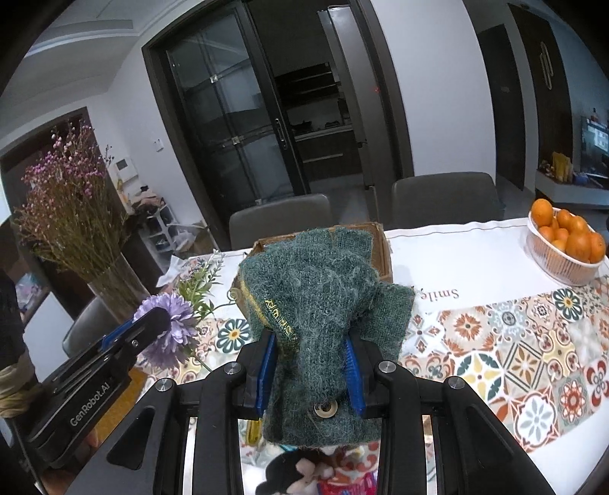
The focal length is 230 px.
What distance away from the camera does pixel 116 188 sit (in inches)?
54.19

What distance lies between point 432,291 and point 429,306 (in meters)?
0.04

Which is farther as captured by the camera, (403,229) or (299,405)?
(403,229)

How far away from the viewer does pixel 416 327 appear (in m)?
0.36

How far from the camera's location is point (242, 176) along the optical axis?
158.3 centimetres

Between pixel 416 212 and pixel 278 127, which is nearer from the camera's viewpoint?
pixel 416 212

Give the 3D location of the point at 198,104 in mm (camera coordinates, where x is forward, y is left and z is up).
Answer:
(1256, 775, 1120)

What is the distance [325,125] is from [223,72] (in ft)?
7.35

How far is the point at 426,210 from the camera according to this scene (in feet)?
1.99

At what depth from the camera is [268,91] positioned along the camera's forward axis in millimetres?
1142

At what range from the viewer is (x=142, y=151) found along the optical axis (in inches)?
55.46

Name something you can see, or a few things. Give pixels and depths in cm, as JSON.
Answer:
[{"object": "patterned tablecloth", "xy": [495, 343], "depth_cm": 27.7}, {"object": "fuzzy dark-green knitted glove", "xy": [324, 301], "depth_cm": 9.8}]

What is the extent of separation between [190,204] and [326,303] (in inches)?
74.67

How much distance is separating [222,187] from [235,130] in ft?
1.55

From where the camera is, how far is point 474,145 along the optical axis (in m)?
1.01

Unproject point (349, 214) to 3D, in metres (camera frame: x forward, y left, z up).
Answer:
(2.336, -0.427, 0.486)

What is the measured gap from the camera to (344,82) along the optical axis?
3.817 feet

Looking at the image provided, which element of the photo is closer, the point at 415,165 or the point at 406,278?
the point at 406,278
